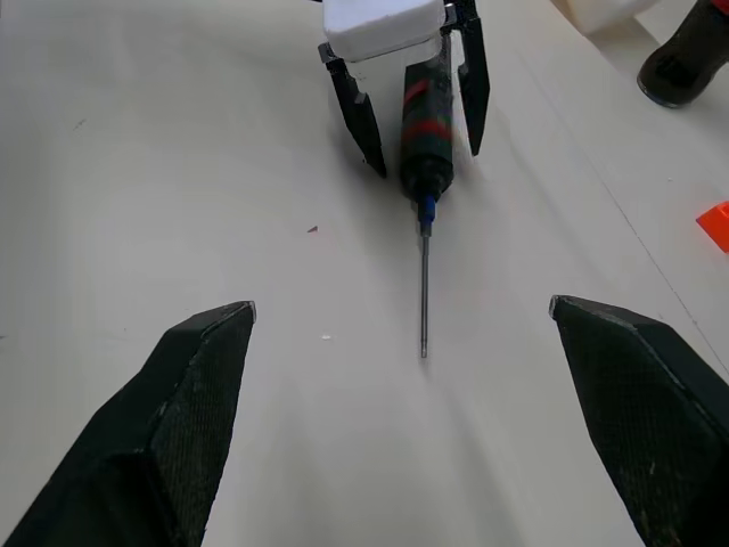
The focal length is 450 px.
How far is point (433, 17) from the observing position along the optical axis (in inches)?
6.54

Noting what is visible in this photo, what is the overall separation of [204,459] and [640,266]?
0.299m

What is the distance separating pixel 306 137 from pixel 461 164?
0.345ft

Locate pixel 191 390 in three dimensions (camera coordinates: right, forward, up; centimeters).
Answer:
(-2.5, 6.7, -1.8)

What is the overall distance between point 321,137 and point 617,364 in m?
0.256

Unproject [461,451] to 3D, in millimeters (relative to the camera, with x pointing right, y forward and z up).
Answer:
(47, 203, -81)

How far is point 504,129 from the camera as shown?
1.074 ft

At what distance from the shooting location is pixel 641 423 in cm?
6.8

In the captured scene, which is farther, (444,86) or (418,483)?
(444,86)

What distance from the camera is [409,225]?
27.1 cm

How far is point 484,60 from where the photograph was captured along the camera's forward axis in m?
0.244

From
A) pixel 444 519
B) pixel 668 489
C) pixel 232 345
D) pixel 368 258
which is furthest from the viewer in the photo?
pixel 368 258

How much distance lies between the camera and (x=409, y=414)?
0.210m

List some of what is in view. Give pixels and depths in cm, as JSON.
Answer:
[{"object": "electric screwdriver", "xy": [428, 136], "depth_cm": 26.3}]

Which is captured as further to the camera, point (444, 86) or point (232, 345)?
point (444, 86)

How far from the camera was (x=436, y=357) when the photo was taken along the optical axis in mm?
227

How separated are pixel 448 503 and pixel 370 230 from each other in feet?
0.489

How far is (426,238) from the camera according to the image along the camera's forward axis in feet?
0.859
